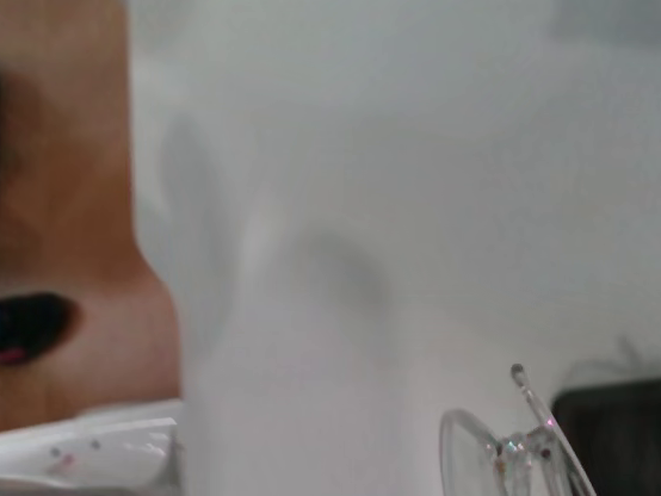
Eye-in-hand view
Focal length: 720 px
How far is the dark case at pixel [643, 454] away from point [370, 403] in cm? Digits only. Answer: 11.7
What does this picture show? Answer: A blurry close-up of a white surface with clear glasses and a dark object at the lower right, and a brown area with a few partly visible items on the left.
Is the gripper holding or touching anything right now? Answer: I can't see the gripper clearly in this view, so I can't tell if it's holding or touching anything.
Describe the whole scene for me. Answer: A plain white surface with soft shadows fills most of the blurry view. At the bottom right there's a pair of clear-framed glasses beside a dark, rounded-corner object. Along the left edge there's a brown area with a black item on it, and a shiny whitish plastic-looking thing below.
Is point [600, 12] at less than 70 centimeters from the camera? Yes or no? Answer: yes
